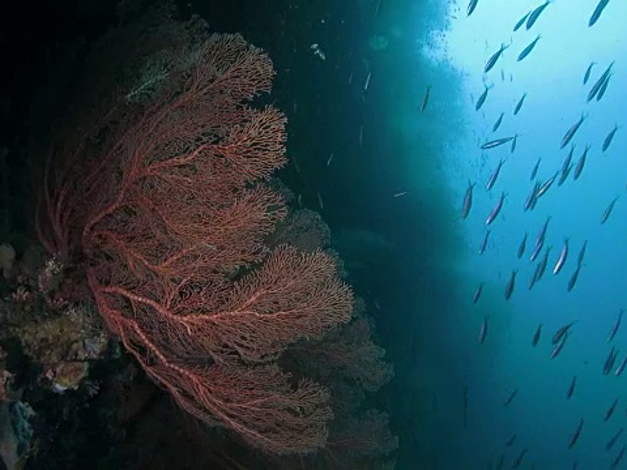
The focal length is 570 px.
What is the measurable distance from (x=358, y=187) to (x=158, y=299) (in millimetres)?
14446

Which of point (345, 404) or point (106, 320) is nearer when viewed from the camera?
point (106, 320)

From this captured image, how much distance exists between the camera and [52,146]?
13.3 ft

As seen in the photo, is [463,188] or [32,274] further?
[463,188]

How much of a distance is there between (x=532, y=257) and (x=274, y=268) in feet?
27.3

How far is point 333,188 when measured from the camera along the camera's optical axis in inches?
650

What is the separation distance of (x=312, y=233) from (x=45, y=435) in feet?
9.81

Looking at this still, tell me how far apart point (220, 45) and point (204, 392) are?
2.38m

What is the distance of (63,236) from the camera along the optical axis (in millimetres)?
4030

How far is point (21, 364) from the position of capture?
3357 mm

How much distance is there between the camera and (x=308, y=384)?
4276mm

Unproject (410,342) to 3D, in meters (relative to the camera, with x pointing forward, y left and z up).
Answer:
(20.71, -3.56, -3.94)

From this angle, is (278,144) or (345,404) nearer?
(278,144)

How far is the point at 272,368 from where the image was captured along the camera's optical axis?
4.00m

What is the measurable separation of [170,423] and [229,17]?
20.6 feet

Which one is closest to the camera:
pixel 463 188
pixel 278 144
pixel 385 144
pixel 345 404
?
pixel 278 144

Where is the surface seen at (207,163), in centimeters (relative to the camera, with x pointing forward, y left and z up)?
(367, 68, 46)

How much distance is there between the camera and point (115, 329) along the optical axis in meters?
3.92

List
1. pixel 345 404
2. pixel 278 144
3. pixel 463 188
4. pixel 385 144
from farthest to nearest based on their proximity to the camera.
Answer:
pixel 463 188 → pixel 385 144 → pixel 345 404 → pixel 278 144

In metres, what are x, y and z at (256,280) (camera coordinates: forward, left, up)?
(3.75, 0.37, -0.30)

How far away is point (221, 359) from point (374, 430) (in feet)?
9.37

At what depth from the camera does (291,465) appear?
565cm

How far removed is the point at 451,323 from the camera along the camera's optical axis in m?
24.6
